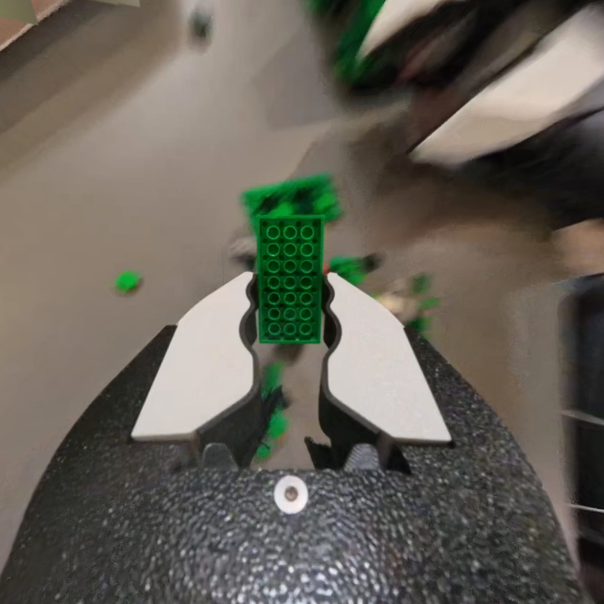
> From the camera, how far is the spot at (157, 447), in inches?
Approx. 2.3 in.
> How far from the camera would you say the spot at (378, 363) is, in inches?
Approx. 3.2 in.
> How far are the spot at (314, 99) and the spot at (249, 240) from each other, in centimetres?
Approx. 12.5 cm.
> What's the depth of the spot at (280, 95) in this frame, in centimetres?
Approx. 19.7 cm.
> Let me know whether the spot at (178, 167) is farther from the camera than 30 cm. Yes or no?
No.
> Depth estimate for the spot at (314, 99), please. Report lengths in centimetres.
Approx. 20.8 cm.
